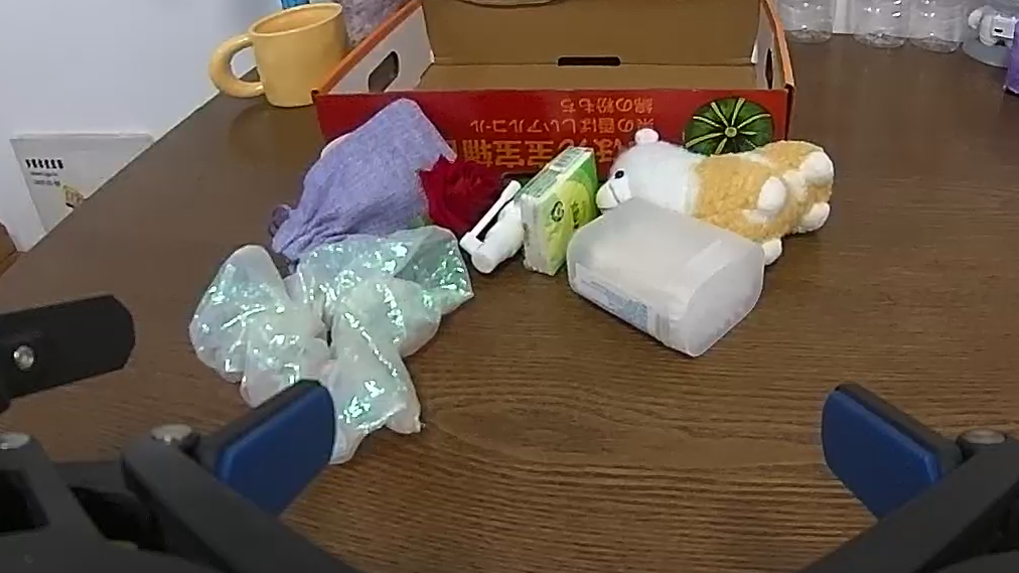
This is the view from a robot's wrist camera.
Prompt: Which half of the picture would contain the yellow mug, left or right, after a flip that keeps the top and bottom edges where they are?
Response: right

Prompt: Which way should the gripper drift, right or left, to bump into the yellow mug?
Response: left

